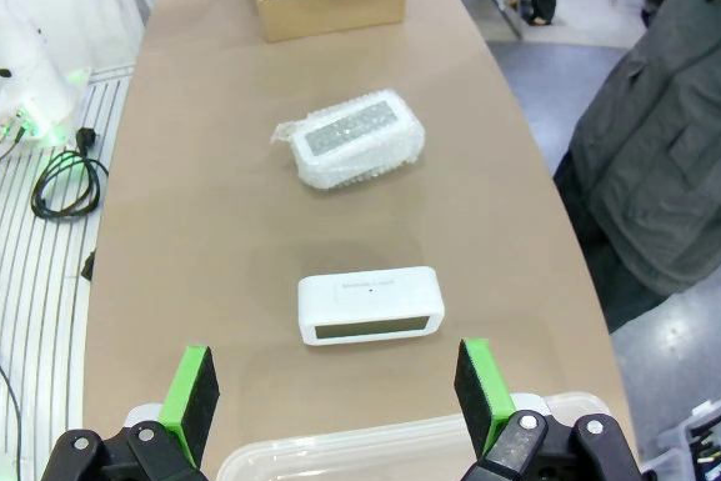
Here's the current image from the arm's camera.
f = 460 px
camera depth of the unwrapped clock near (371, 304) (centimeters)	40.5
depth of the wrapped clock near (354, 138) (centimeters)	51.8
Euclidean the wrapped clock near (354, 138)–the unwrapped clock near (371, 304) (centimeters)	20.6
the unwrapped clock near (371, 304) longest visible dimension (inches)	5.1
